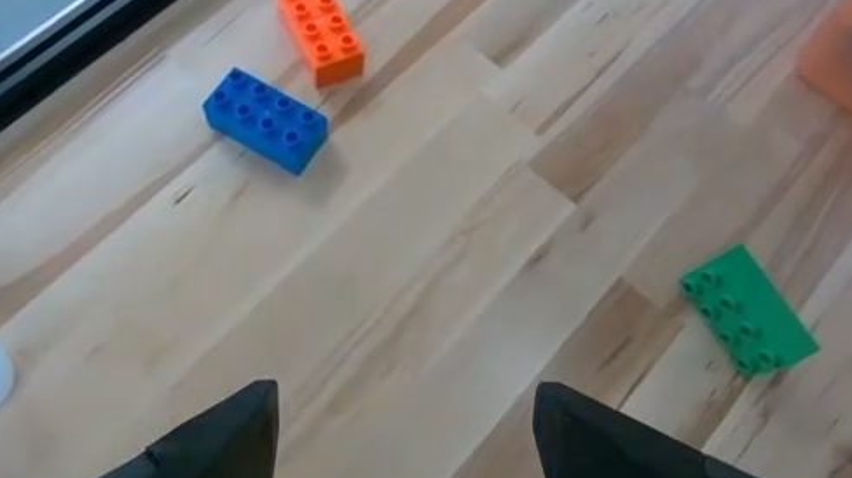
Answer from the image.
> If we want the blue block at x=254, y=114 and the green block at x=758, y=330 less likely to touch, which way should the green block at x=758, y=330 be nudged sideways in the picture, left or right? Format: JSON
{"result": "right"}
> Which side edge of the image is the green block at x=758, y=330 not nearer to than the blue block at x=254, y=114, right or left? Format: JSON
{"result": "left"}
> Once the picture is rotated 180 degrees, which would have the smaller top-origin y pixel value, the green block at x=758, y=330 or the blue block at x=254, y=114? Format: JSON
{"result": "the green block"}
